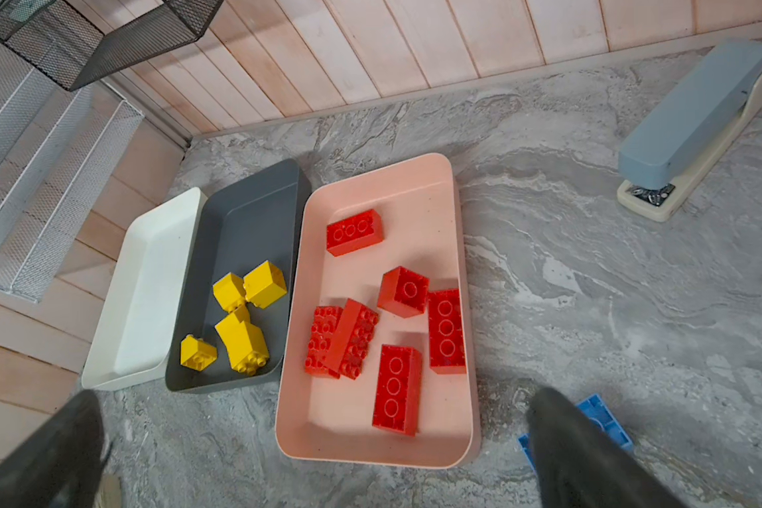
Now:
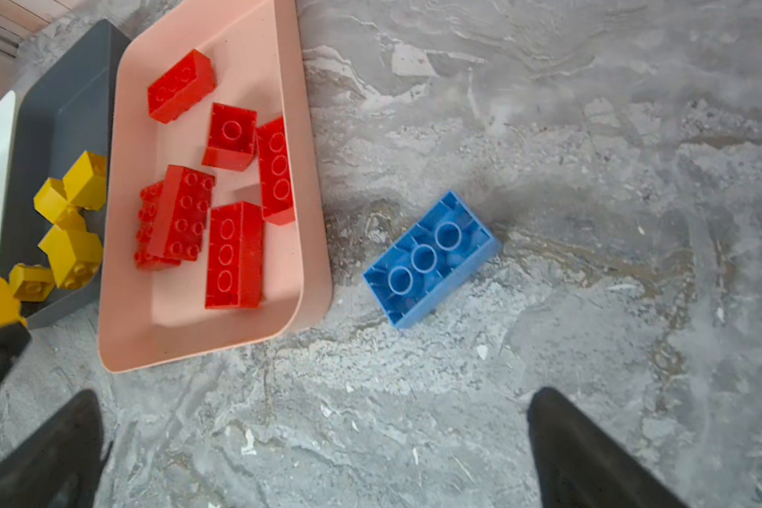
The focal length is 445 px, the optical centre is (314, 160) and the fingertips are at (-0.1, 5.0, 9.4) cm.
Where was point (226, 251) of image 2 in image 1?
[393, 383]
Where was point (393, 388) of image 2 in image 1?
out of view
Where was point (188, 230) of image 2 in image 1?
[356, 354]
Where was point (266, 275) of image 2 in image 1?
[422, 413]
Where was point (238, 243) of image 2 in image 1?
[406, 380]
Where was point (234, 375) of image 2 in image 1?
[384, 487]
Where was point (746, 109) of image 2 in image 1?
out of view
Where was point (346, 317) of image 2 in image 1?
[491, 467]
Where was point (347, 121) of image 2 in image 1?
[501, 305]
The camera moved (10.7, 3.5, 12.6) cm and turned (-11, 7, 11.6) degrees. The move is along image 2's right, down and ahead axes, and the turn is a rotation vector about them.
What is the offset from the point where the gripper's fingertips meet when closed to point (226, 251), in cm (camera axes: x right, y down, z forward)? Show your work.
Same point in image 1: (393, 383)
Lens distortion: small
With the camera's turn undone = (393, 383) rotated by (11, -7, -11.6) degrees = (366, 269)
Disparity in x = 366 - 226 = 140 px
Pixels from centre = 366 - 314 = 52 px
Depth = (focal length × move right - pixels from centre × move ahead) / disparity = (445 × 10.7 - 52 × 12.6) / 140 = (4761.5 - 655.2) / 140 = 4106.3 / 140 = 29.3 cm
Right of the camera ≈ -5.8 cm
Down from the camera ≈ 5.6 cm
From the fingertips = (right, down, depth) - fingertips = (-5.8, 5.6, 29.3) - (-0.1, 5.0, 9.4) = (-5.7, 0.6, 19.9) cm
Between the fingers? no
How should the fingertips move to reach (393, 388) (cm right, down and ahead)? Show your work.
Same point in image 1: out of view, so can't triangulate
Depth ≈ 23.3 cm
Right of the camera ≈ 4.2 cm
Down from the camera ≈ 11.3 cm
From the fingertips = (right, down, depth) - fingertips = (4.2, 11.3, 23.3) - (-0.1, 5.0, 9.4) = (4.3, 6.3, 13.9) cm
Between the fingers? no
